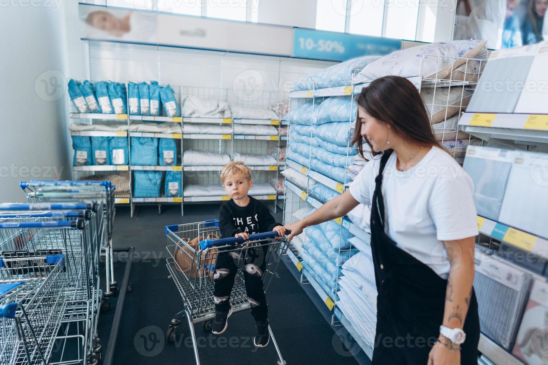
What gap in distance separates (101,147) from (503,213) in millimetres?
4687

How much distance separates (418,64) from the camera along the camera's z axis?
1.79m

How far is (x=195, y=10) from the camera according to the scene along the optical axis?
5242 mm

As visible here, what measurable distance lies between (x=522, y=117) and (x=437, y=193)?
2.22 feet

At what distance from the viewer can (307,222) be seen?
1.67 m

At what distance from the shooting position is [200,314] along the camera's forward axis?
1938mm

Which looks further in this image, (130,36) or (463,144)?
(130,36)

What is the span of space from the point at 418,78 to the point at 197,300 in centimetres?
174

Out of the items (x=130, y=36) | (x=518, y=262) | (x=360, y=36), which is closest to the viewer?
(x=518, y=262)

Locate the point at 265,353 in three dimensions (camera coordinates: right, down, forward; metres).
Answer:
(-0.06, 1.13, 2.25)

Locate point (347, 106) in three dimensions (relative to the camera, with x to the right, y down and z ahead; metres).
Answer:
(0.52, -0.53, 2.38)

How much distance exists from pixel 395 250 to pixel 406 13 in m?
6.46

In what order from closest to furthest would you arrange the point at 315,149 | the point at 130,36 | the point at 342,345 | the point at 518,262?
the point at 518,262 → the point at 342,345 → the point at 315,149 → the point at 130,36

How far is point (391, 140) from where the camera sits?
1.17 metres

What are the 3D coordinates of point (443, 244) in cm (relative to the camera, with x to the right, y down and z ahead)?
(55, 20, 109)

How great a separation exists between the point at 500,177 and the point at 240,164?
1368 millimetres

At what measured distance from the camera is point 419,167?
1107mm

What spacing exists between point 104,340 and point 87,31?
4.29 m

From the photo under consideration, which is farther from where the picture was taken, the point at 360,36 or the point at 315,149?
the point at 360,36

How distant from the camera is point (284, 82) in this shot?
5.77 meters

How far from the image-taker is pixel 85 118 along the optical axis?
4766 millimetres

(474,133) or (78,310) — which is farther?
(78,310)

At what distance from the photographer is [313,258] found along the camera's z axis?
2.88 m
